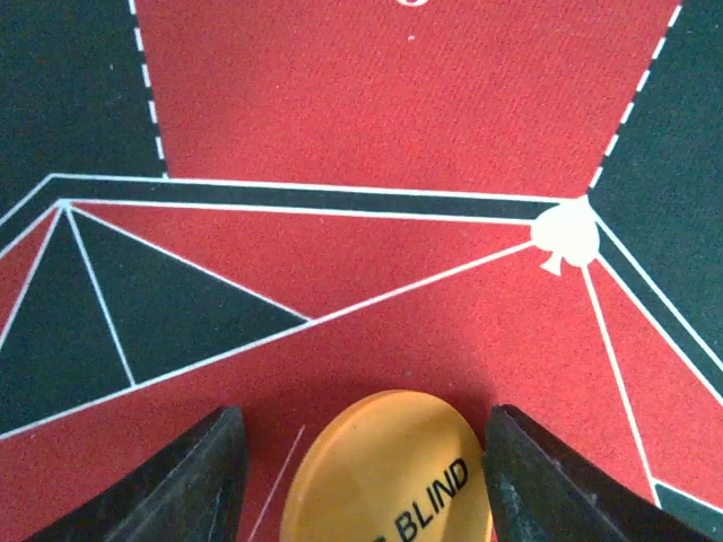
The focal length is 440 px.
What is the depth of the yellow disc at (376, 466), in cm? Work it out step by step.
Actual span ≈ 3.9 cm
Edge pixels: (299, 466), (481, 466)
Apparent span = 481 − 299 = 182 px
Distance = focal length × actual span ÷ apparent span = 440 × 3.9 ÷ 182 = 9.4 cm
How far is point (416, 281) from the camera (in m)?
0.095
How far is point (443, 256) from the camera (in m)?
0.095
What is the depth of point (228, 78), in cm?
9.2
